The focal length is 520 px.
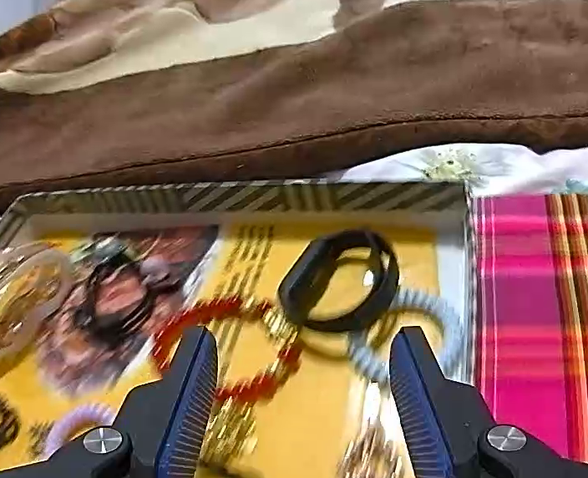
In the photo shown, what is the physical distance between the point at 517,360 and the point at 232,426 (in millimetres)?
134

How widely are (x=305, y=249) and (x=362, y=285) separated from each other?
45mm

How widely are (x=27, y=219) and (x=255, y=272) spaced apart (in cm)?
20.5

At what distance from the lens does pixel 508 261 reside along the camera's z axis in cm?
25.7

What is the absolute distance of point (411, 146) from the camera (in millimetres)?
423

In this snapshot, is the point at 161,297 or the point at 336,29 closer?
the point at 161,297

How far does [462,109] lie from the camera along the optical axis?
443 millimetres

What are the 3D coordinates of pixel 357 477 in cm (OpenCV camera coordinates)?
(2.6, 9.9, 19.5)

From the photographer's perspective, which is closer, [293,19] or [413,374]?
[413,374]

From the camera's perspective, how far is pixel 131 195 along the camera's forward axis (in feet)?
1.087

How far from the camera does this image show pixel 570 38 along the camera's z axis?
52.0cm

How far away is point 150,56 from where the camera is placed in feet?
2.247

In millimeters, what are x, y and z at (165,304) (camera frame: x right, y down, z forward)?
(-74, 38, 289)

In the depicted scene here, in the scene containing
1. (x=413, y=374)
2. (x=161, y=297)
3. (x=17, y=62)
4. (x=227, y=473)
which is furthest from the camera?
(x=17, y=62)

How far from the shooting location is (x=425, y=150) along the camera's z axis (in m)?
0.406

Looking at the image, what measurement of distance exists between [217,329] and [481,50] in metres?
0.442

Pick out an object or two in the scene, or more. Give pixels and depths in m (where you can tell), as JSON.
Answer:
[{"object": "pale blue coil tie", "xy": [408, 321]}, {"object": "shallow yellow-lined tray", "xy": [236, 197], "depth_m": 0.308}, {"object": "red bead bracelet", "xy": [232, 350]}, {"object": "black band", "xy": [341, 292]}, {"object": "brown blanket", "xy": [387, 45], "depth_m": 0.569}]

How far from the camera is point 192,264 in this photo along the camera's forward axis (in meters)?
0.310
